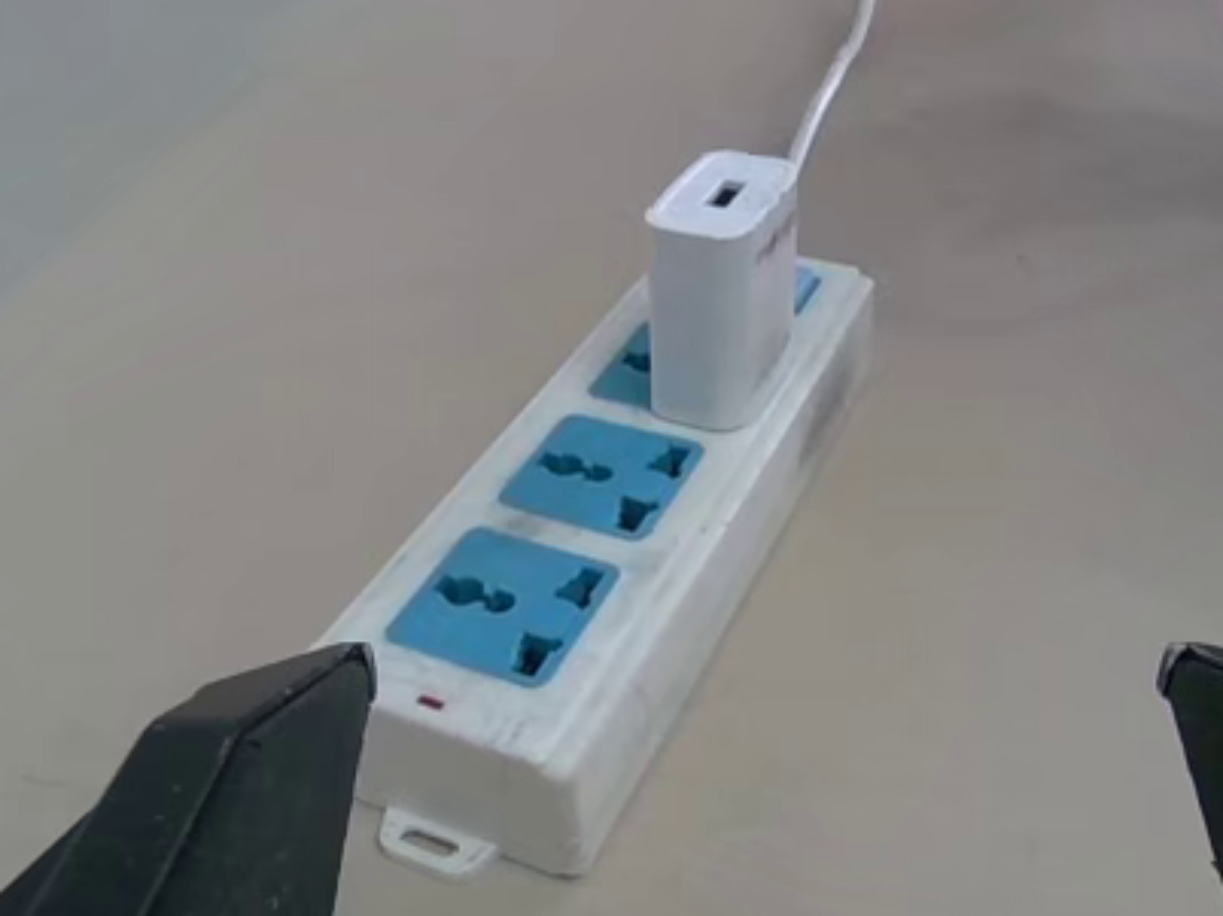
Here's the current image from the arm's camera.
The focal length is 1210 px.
Along its longest axis, the white charger measures 6 cm.
